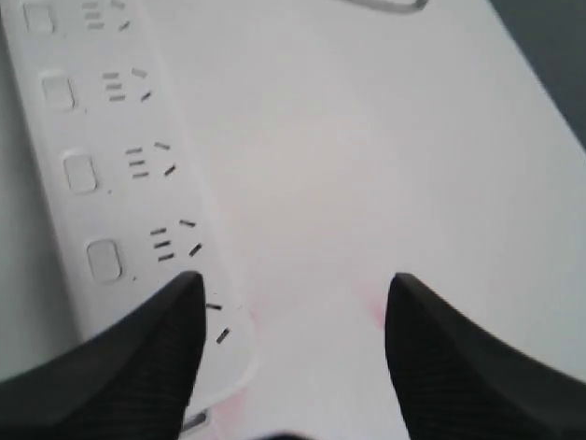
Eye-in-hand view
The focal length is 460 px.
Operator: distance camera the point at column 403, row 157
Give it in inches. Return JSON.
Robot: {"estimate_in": 13.8}
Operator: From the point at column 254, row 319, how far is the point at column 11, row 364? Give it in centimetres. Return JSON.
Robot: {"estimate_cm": 11.7}
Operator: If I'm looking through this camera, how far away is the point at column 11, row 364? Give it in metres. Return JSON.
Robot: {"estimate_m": 0.209}
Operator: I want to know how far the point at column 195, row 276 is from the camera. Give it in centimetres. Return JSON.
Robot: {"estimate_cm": 11.2}
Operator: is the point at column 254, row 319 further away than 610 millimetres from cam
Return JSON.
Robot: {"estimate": false}
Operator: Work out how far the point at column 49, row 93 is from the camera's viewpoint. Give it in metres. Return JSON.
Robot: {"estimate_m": 0.222}
